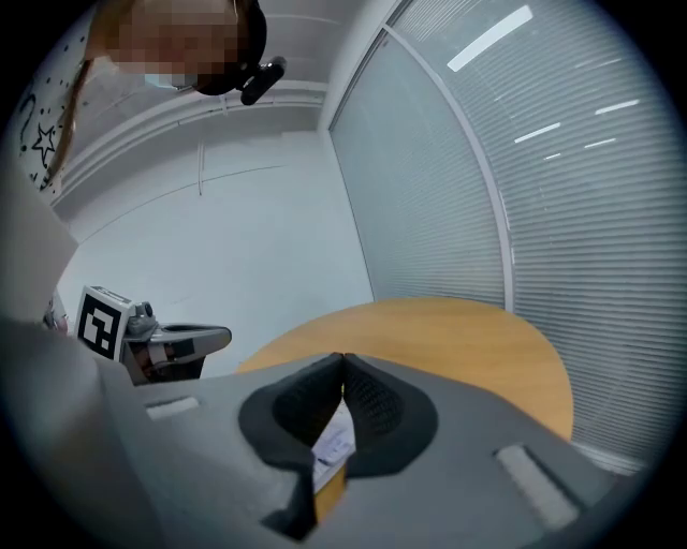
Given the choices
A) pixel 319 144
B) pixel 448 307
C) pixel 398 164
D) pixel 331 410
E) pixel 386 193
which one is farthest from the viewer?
pixel 319 144

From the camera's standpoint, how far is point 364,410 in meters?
0.074

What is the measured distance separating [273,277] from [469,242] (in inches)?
58.97

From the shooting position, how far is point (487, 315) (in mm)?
442

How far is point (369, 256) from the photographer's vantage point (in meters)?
1.388

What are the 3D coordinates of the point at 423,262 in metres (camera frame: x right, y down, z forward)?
(0.450, -0.069, 0.866)

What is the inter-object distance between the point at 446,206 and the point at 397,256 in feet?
1.556

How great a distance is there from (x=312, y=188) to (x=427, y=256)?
4.564 ft

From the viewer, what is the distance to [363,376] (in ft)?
0.268

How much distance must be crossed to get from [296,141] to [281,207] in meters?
0.911

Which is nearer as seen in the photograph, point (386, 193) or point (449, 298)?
point (449, 298)

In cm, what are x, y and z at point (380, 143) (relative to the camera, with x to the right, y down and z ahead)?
(23.6, -85.7, 87.3)

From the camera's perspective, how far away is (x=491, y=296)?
0.543 meters

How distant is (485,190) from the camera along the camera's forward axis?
460mm

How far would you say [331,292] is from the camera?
1.640 meters

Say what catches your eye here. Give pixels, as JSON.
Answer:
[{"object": "book", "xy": [334, 441]}]

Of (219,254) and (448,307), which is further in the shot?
(219,254)

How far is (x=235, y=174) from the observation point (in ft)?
4.374
